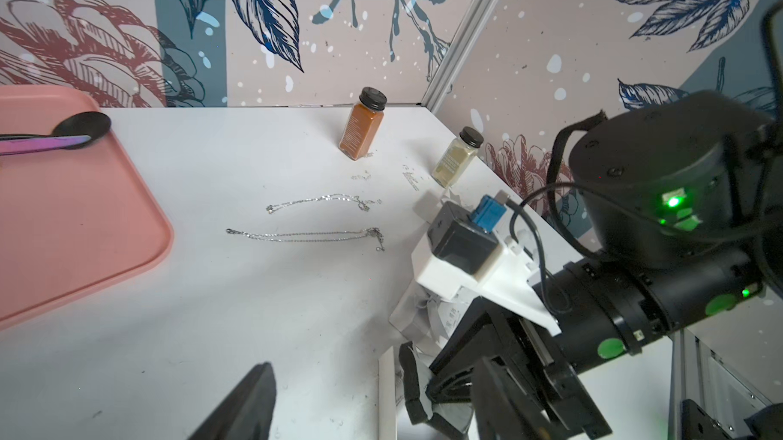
How far is the black spoon at [81, 128] from the tool's pointing line, up or down, in the wrist camera image (inches)?
Answer:
up 0.9
Check: the pink tray at [67, 226] lies to the left of the end effector?
Answer:
Yep.
Let me know the depth of the black spoon at [81, 128]. (in inches) Number only.
Answer:
12.2
If I'm looking through this camera, how far away is the pink tray at [67, 226] (inches)? Number only.
Answer:
10.0
Report the distance the orange spice jar at [367, 112] lies ahead of the fingertips along the gripper's heading. (in inches) Number only.
Answer:
15.8
How much do the fingers need to go left or right to get in line with the orange spice jar at [367, 112] (inches)?
Answer:
left 0.3
